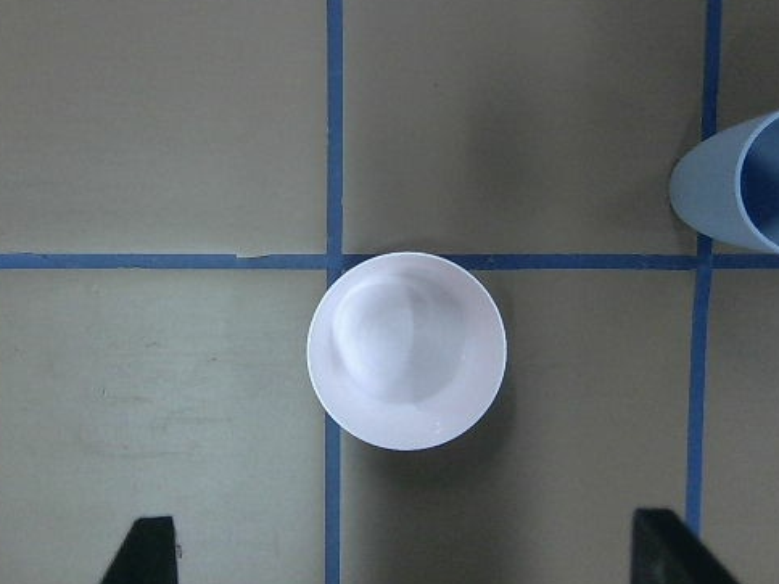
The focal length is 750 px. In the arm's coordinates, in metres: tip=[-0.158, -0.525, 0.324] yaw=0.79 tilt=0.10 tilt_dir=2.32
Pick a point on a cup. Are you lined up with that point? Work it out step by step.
Cup: at (763, 185)
Spot straight below the gripper: (362, 340)
Offset right in the picture ≈ 0.251 m
Offset up in the picture ≈ 0.095 m
Picture right, in the arm's axes = (cos(yaw), sin(yaw)) = (cos(0.79), sin(0.79)) = (0.704, 0.710)
Picture up, in the arm's axes = (-sin(yaw), cos(yaw)) = (-0.710, 0.704)
Move = offset right * picture right + offset up * picture up = 0.251 * (0.704, 0.710) + 0.095 * (-0.710, 0.704) = (0.109, 0.245) m
Target = tip + move = (-0.158, -0.525) + (0.109, 0.245) = (-0.049, -0.280) m
Distance to move = sqrt(0.109^2 + 0.245^2) = 0.268 m
Lined up (within 0.02 m)? 0.268 >= 0.02, so no
